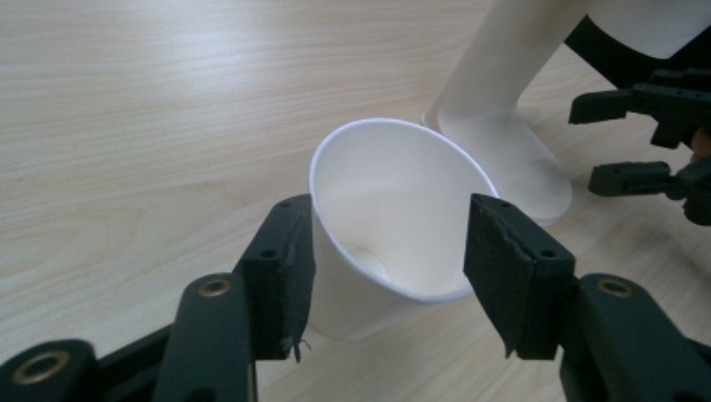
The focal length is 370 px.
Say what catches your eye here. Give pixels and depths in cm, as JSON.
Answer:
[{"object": "dispenser", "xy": [503, 108], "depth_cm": 32.2}, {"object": "white paper cup", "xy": [394, 217], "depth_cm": 18.9}]

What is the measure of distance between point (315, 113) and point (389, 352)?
0.173m

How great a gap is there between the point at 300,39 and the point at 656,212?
0.365m

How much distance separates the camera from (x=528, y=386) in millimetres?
199

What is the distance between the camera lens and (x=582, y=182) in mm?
335

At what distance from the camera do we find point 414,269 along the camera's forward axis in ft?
0.611

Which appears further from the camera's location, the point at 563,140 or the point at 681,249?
the point at 563,140

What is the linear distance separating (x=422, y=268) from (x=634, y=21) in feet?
0.567

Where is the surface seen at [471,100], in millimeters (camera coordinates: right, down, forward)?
(93, -81, 291)

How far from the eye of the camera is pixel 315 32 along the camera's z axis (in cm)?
33.5

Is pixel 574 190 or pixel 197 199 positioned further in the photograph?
pixel 574 190

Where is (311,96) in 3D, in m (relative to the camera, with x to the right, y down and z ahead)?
(-0.034, -0.081, 0.283)

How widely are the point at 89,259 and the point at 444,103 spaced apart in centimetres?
25.1

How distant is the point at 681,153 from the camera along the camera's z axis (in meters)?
0.421

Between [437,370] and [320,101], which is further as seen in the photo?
[320,101]

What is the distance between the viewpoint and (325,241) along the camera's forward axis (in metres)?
0.100

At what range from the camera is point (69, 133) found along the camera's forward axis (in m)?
0.205

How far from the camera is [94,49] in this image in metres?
0.244
